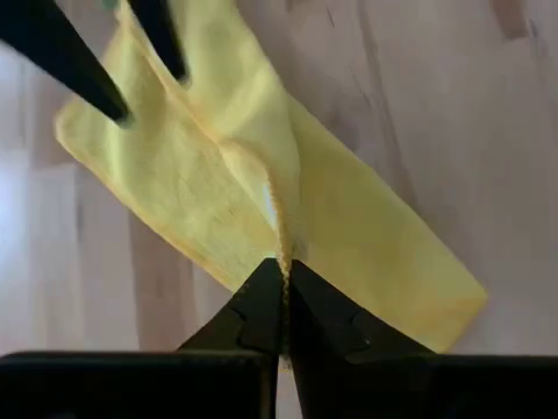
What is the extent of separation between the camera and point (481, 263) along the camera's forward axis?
206mm

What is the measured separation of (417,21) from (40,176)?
0.28 m

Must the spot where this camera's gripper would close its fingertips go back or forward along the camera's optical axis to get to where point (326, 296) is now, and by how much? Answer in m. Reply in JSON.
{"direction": "back", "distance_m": 0.029}

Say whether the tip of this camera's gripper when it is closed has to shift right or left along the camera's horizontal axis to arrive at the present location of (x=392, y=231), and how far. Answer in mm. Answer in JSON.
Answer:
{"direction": "right", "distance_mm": 59}

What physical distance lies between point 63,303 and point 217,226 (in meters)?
0.14

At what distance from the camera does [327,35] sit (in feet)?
0.79

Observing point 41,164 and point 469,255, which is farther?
point 41,164

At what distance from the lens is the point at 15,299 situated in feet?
0.85

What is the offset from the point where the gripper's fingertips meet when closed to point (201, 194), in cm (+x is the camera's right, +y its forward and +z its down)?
(-4.8, 10.6, -2.9)

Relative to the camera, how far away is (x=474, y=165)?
0.699ft

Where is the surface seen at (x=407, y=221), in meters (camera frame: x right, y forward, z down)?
(0.070, 0.212, 0.007)

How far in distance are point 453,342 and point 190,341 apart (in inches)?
7.18

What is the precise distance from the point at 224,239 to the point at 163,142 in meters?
0.07

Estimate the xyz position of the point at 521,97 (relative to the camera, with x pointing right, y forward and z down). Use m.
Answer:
(0.132, 0.213, -0.061)

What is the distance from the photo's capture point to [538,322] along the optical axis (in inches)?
7.76

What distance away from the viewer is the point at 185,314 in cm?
23.4

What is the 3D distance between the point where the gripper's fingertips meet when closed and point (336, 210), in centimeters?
10.7

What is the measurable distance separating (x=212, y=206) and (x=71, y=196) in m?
0.12

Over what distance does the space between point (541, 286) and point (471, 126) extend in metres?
0.09

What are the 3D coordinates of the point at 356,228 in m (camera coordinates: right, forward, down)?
(0.042, 0.211, 0.011)

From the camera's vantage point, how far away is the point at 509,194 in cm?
20.8

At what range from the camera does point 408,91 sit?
0.23 meters

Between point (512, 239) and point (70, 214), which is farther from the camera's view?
point (70, 214)

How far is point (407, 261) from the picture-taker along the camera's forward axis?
0.682ft
